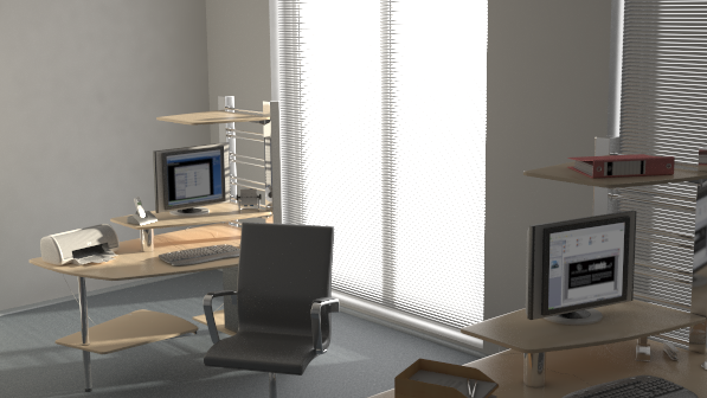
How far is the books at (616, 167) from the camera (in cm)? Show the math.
Opposite edges: (570, 167), (674, 163)
Actual size ≈ 41.7 cm
Size in pixels = √((674 - 570)² + (167 - 163)²) = 104 px
Focal length ≈ 1050 px
Distance = focal length × actual size / size in pixels = 1050 × 41.7 / 104 = 421.0 cm
